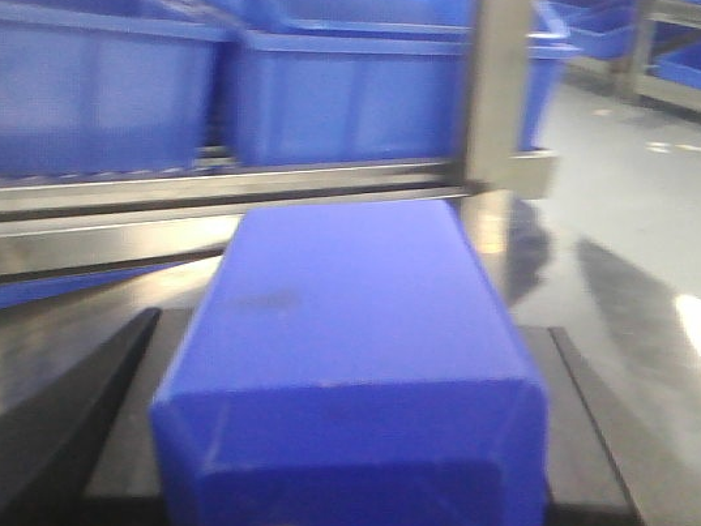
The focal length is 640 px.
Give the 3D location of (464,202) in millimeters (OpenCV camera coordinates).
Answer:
(138, -74, 786)

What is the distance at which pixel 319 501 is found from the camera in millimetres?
71

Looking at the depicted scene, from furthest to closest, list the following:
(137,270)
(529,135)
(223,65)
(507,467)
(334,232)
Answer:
(529,135) > (223,65) > (137,270) > (334,232) > (507,467)

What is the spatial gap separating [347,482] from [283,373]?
0.013m

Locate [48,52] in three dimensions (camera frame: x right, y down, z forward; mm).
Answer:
(-293, -205, 615)

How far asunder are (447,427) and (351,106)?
0.714 meters

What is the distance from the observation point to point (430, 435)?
7.0cm

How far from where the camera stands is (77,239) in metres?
0.600

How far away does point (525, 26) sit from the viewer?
2.437 ft

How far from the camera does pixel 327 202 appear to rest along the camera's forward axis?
73.2 centimetres

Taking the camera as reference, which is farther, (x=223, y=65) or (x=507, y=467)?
(x=223, y=65)

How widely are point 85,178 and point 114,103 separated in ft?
0.307

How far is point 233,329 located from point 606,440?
50 millimetres

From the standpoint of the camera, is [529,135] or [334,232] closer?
[334,232]

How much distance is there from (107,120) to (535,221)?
1.598 ft

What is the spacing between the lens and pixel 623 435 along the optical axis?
0.087m

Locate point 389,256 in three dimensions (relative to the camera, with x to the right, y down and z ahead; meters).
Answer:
(0.006, -0.001, 0.105)

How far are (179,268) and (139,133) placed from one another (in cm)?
17.2

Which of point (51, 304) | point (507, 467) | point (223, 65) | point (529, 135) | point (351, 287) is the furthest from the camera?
point (529, 135)

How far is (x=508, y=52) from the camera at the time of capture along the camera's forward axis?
751 millimetres

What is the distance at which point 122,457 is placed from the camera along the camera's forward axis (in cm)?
8.3

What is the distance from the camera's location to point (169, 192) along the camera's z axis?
66.5cm

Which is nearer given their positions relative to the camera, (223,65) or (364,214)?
(364,214)
